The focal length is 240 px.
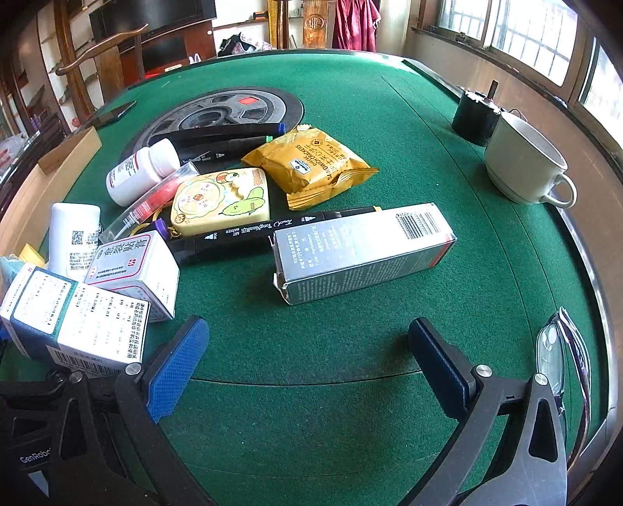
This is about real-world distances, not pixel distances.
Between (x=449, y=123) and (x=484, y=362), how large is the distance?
11.08 inches

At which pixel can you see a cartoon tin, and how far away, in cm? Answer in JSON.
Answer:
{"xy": [222, 202], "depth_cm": 13.3}

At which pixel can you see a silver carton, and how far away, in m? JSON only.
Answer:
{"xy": [361, 253], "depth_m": 0.103}

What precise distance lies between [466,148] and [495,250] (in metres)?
0.14

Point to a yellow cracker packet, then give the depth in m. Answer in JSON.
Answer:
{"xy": [312, 164], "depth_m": 0.136}

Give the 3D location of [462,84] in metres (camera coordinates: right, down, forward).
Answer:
(0.871, -0.963, 0.884)

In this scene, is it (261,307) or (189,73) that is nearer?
(261,307)

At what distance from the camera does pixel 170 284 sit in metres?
0.11

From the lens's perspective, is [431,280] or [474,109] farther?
[474,109]

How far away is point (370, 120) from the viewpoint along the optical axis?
22.2 centimetres

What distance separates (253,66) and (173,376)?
0.51 m

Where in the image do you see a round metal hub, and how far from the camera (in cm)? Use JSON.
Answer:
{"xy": [234, 109], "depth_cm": 23.7}

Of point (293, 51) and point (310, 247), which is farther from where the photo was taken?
point (293, 51)

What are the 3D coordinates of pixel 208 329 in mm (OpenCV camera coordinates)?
(-50, 37, 109)

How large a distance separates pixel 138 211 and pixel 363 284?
0.15 m

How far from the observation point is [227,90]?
28.1 centimetres

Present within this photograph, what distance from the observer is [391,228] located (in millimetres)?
110

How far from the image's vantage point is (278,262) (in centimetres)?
10.2

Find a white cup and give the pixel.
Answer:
(521, 164)

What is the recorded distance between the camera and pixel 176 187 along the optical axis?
14.5cm

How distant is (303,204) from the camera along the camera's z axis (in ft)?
0.45

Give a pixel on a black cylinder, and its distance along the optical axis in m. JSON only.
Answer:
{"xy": [474, 117], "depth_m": 0.193}

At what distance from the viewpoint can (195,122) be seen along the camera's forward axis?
0.23m
